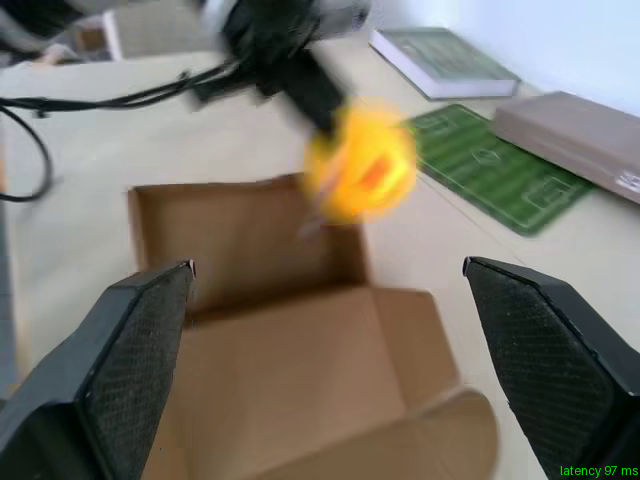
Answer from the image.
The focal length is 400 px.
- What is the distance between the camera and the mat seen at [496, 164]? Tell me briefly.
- 496 mm.
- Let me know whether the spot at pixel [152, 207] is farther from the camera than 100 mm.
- yes
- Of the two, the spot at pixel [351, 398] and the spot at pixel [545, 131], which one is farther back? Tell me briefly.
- The spot at pixel [545, 131] is more distant.
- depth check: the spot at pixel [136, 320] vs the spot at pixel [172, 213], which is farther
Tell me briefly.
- The spot at pixel [172, 213] is the farther one.
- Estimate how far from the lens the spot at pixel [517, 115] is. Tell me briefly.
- I'd say 520 mm.
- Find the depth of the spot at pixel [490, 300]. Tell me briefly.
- 90 mm from the camera.
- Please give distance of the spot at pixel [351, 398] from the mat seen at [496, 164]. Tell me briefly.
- Straight line: 378 mm.
